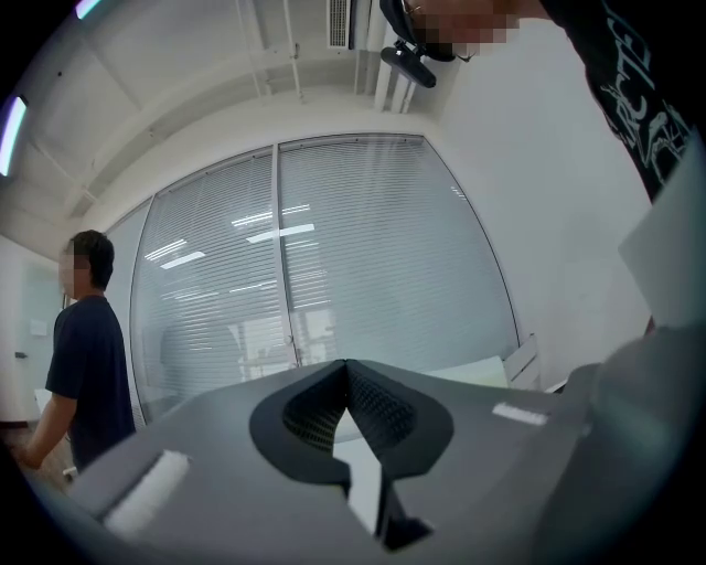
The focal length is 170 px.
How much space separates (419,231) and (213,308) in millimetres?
1060

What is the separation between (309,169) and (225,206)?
21.20 inches

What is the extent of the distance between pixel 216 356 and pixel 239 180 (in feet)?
3.274

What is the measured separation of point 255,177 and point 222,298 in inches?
29.10

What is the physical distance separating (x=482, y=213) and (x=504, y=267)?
1.167ft

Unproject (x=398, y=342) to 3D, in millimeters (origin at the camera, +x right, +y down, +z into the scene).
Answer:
(182, 249, 632)

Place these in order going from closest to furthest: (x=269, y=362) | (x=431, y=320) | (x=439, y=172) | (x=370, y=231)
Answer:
(x=269, y=362) < (x=431, y=320) < (x=370, y=231) < (x=439, y=172)

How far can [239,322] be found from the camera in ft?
2.038

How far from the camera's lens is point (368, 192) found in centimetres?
84.2

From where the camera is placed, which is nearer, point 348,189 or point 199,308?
point 199,308

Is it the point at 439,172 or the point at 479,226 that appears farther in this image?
the point at 439,172

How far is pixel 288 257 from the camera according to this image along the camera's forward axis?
2.355 ft

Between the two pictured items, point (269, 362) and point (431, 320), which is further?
point (431, 320)

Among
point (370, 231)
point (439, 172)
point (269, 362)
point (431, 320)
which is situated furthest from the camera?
point (439, 172)

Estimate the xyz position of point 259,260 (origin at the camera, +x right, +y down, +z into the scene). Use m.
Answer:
(-0.423, -0.089, 0.695)

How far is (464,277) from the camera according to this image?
2.390 ft

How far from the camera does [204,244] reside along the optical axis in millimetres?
705

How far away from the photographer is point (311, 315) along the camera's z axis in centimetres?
65.6

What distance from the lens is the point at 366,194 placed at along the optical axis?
0.838 m

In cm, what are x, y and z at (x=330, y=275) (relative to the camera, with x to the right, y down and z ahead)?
(-9.8, -2.3, 70.6)

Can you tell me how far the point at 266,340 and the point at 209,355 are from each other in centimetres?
31.0

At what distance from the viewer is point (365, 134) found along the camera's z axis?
0.981 metres

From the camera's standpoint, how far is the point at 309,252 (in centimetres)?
73.0
